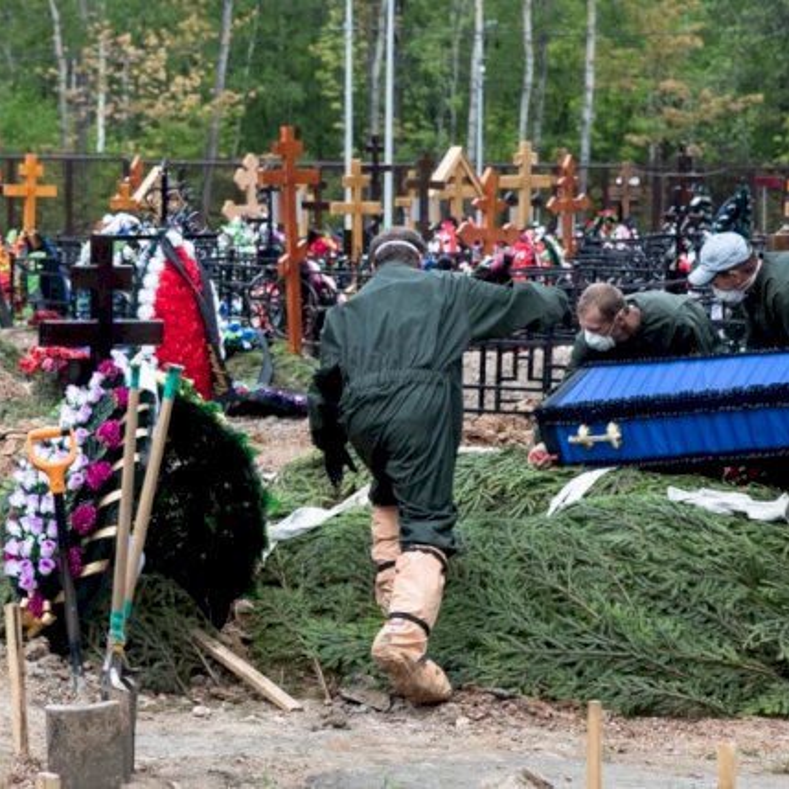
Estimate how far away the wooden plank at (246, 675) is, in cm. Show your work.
Edges: (191, 630), (295, 711)
Real span ~ 45.3 cm
Span in pixels = sqrt((295 - 191)**2 + (711 - 630)**2) = 132 px
Focal length ~ 2570 px
Distance from the camera = focal length * real span / span in pixels = 2570 * 45.3 / 132 = 882.0 cm
